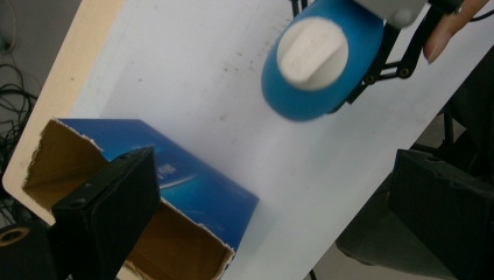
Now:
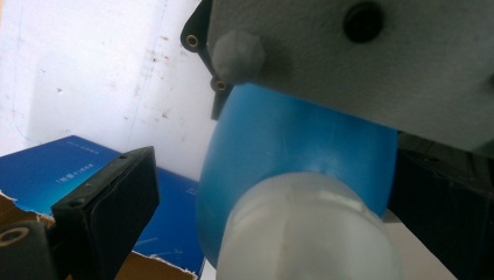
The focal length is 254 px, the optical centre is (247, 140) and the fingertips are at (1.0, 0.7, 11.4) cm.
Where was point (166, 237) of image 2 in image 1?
[210, 214]
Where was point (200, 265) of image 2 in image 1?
[238, 244]
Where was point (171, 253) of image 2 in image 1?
[215, 228]
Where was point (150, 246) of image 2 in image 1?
[199, 217]
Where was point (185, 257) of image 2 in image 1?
[226, 235]
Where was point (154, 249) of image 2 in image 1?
[201, 220]
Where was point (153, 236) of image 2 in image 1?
[200, 210]
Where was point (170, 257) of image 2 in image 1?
[214, 230]
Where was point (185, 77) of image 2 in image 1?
[248, 89]
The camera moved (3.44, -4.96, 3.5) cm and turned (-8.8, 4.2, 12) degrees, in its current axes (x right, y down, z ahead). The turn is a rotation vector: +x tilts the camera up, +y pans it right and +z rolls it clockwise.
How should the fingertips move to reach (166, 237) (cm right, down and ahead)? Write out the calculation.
Match in image 1: (210, 214)
Lens distortion: small
Corrected for the turn = (210, 214) rotated by (8.8, -4.2, -12) degrees = (204, 182)
Parallax in y = 182 - 237 = -55 px
Pixels from centre = 182 - 140 = 42 px
Depth = (focal length * move down - pixels from centre * move ahead) / parallax = (254 * (-4.96) - 42 * 3.5) / (-55) = (-1259.84 - 147) / (-55) = -1406.84 / (-55) = 25.6 cm
Right of the camera = (x - centre x) * depth / focal length = (166 - 247) * 25.6 / 254 = -8.2 cm
Down from the camera = (y - centre y) * depth / focal length = (237 - 140) * 25.6 / 254 = 9.8 cm
From the fingertips = (right, down, depth) - fingertips = (-8.2, 9.8, 25.6) - (1.0, 0.7, 11.4) = (-9.2, 9.1, 14.2) cm
If I closed now, would that point be between the fingertips? no
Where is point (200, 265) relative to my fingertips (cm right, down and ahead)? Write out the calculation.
Match in image 1: (238, 244)
Lens distortion: small
Corrected for the turn = (238, 244) rotated by (8.8, -4.2, -12) degrees = (237, 203)
Parallax in y = 203 - 265 = -62 px
Pixels from centre = 203 - 140 = 63 px
Depth = (focal length * move down - pixels from centre * move ahead) / parallax = (254 * (-4.96) - 63 * 3.5) / (-62) = (-1259.84 - 220.5) / (-62) = -1480.34 / (-62) = 23.9 cm
Right of the camera = (x - centre x) * depth / focal length = (200 - 247) * 23.9 / 254 = -4.4 cm
Down from the camera = (y - centre y) * depth / focal length = (265 - 140) * 23.9 / 254 = 11.8 cm
From the fingertips = (right, down, depth) - fingertips = (-4.4, 11.8, 23.9) - (1.0, 0.7, 11.4) = (-5.4, 11.1, 12.5) cm
If I closed now, would that point be between the fingertips? no
